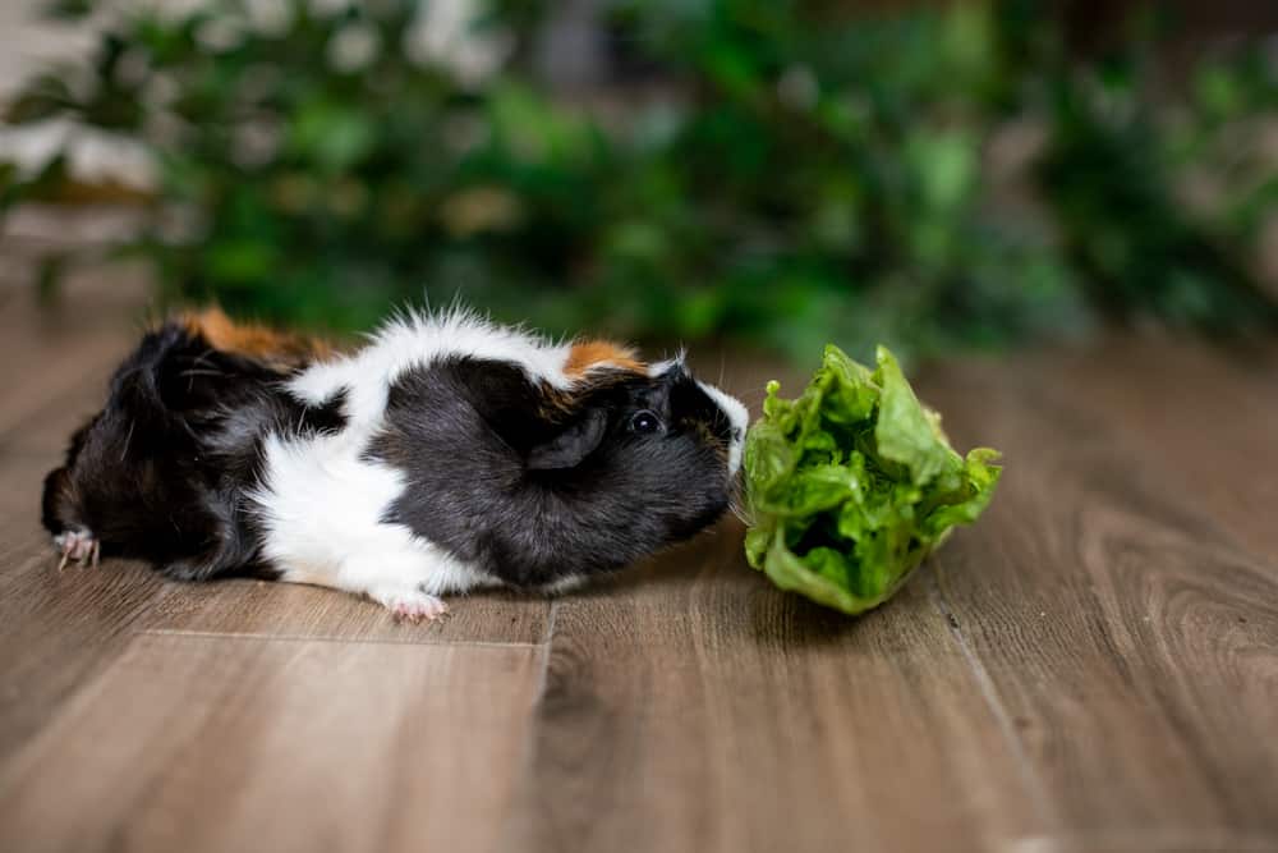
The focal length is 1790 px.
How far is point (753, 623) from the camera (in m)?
0.61
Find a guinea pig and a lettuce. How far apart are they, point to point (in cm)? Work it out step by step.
Guinea pig: pixel (391, 458), depth ≈ 59.9 cm
Lettuce: pixel (855, 484), depth ≈ 59.2 cm
Gap across the image ≈ 15.4 cm
Depth gap = 59.9 - 59.2 = 0.7 cm
Total distance = sqrt(gap across the image^2 + depth gap^2) = sqrt(15.4^2 + 0.7^2) = 15.4 cm
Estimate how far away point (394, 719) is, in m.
0.54
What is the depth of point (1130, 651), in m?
0.60
